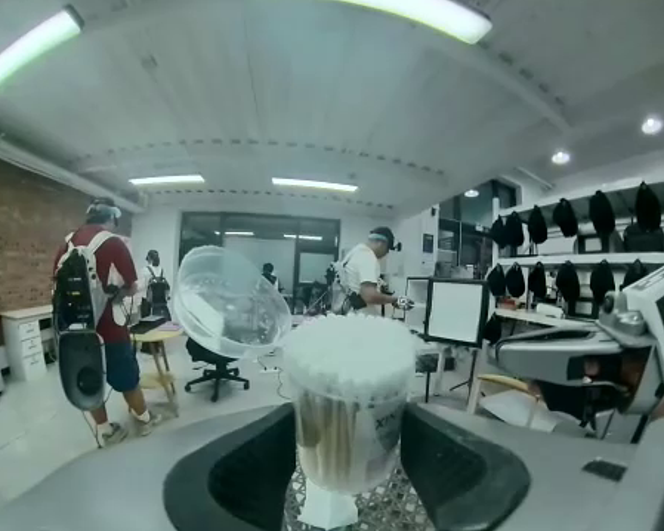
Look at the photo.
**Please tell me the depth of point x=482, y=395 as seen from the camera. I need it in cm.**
about 182.0 centimetres

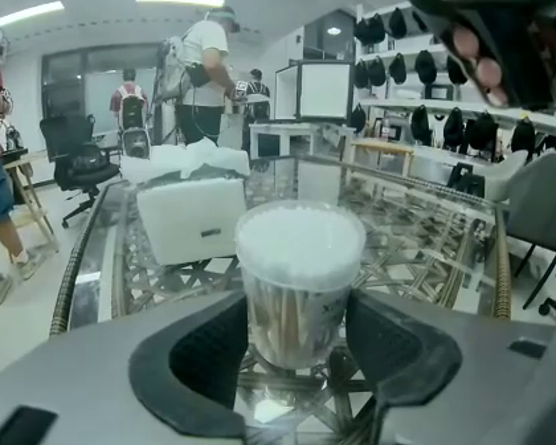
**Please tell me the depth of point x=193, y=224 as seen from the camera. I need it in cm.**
about 16.2 centimetres

